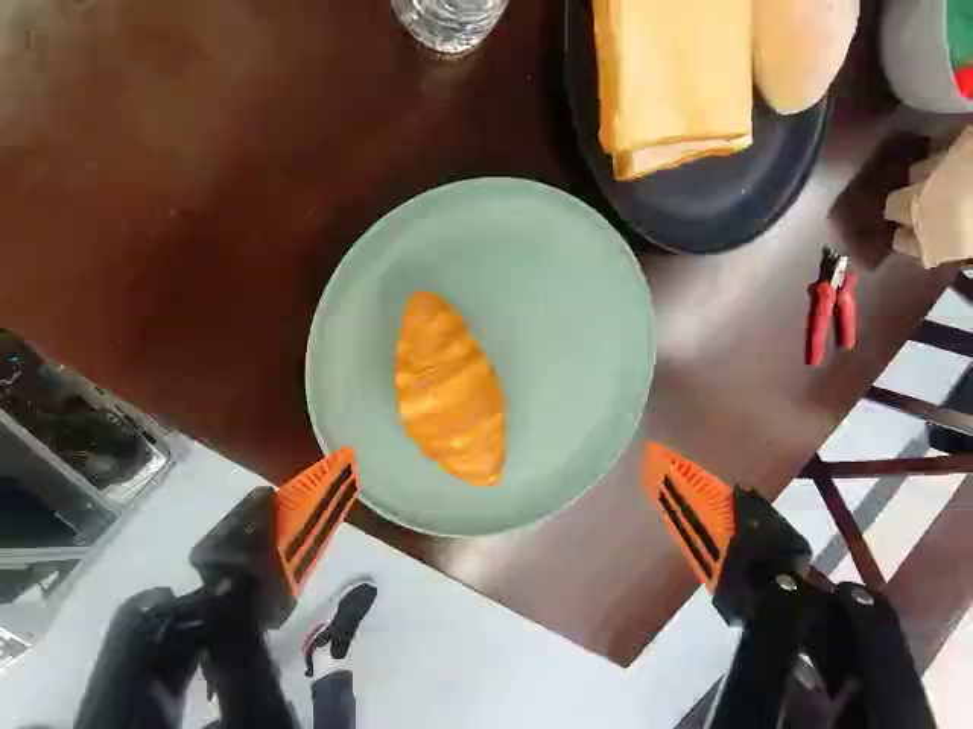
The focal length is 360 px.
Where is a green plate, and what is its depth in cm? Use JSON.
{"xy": [570, 357], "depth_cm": 28.3}
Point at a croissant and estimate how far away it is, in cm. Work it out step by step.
Pixel: (452, 389)
Endpoints: (448, 302), (448, 473)
Apparent size = 473 - 302 = 171 px
Actual size ≈ 11.0 cm
Distance from the camera = focal length * actual size / apparent size = 360 * 11.0 / 171 = 23.2 cm
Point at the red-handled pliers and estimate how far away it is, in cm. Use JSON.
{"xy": [821, 319], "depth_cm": 37.3}
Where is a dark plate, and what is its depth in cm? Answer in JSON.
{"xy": [715, 213], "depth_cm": 29.4}
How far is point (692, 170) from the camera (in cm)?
27.8
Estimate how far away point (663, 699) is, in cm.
203.9
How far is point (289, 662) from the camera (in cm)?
114.1
